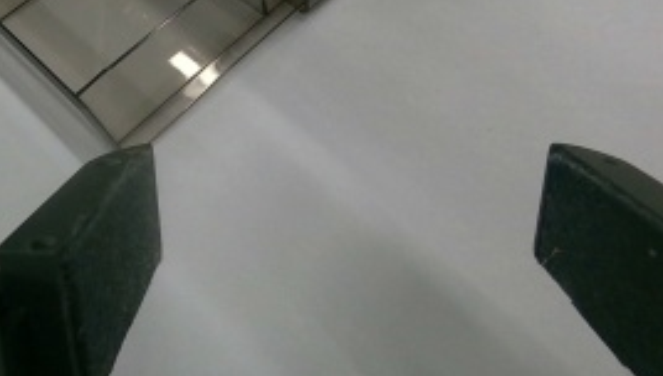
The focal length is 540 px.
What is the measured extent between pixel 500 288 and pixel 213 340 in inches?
2.88

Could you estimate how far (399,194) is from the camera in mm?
151

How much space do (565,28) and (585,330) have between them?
9.7 centimetres

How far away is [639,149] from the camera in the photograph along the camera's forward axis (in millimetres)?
158

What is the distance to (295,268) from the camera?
0.467 feet

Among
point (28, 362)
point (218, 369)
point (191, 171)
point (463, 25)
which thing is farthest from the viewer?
point (463, 25)

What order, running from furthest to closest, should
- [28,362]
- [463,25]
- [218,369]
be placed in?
[463,25] → [218,369] → [28,362]

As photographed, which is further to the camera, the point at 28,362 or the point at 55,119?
the point at 55,119

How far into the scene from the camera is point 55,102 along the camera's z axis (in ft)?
0.54

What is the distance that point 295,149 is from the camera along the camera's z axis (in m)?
0.16

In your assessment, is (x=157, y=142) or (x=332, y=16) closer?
(x=157, y=142)

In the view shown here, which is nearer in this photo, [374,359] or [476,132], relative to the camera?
[374,359]

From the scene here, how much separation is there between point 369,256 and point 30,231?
3.61 inches

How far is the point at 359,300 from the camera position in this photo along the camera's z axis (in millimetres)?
139

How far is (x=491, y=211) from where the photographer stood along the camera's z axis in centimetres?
14.9

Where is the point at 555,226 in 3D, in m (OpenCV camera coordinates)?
(0.039, 0.007, 0.096)

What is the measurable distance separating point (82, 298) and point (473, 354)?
3.82 inches

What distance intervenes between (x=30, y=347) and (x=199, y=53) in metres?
0.12

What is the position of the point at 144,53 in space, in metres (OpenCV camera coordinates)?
(-0.061, -0.044, 0.171)

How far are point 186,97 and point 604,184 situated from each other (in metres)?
0.12

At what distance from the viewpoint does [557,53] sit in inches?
6.77

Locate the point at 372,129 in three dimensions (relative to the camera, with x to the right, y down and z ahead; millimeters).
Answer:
(12, -17, 160)

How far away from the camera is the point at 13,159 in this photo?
6.11 inches
